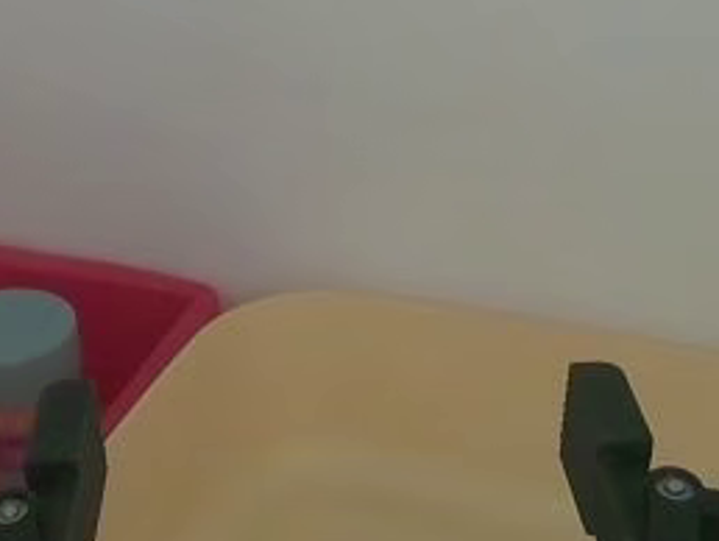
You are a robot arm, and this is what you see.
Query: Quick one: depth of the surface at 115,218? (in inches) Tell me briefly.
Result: The estimated depth of the surface at 115,218 from the camera is 18.2 inches.
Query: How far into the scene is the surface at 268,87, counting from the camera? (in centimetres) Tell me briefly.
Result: Relative to the camera, the surface at 268,87 sits at a depth of 41.5 centimetres.
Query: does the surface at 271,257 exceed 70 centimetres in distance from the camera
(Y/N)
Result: N
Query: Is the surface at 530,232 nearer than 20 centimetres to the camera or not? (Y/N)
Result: N
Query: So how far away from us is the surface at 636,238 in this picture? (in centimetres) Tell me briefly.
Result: The distance from the camera to the surface at 636,238 is 39.4 centimetres.
